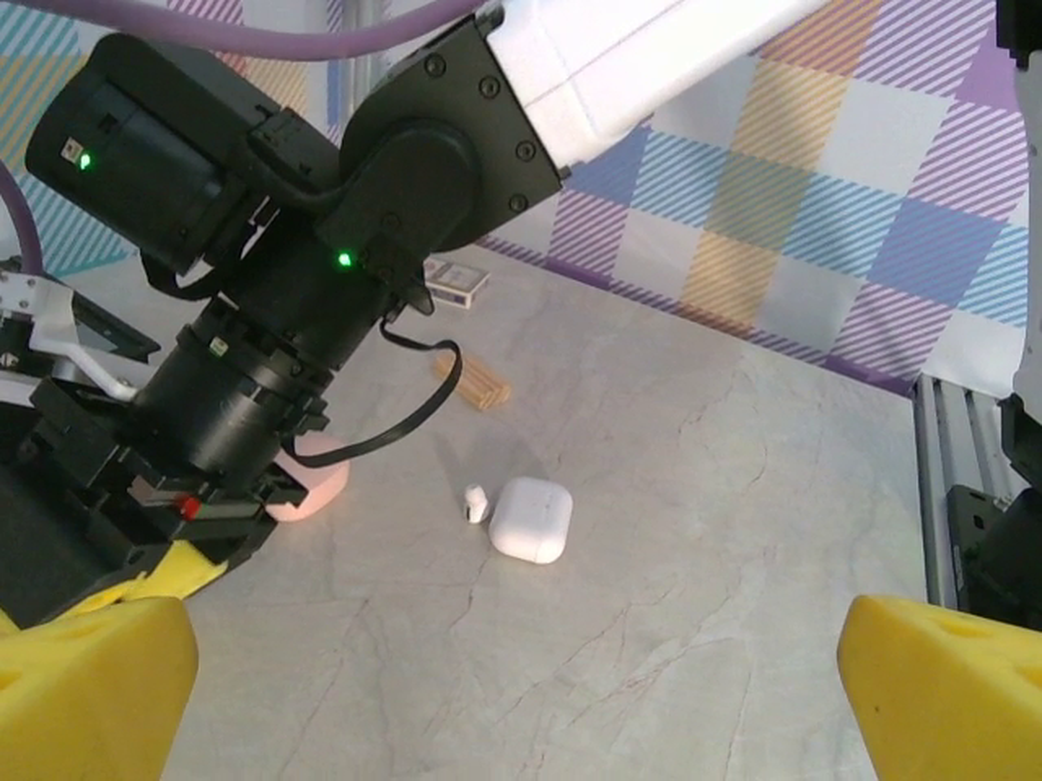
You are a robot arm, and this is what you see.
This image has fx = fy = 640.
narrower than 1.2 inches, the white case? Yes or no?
no

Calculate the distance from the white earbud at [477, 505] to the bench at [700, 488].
6.6 inches

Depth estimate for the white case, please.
14.4 inches

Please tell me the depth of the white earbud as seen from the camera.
15.0 inches

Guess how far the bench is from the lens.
17.7 inches

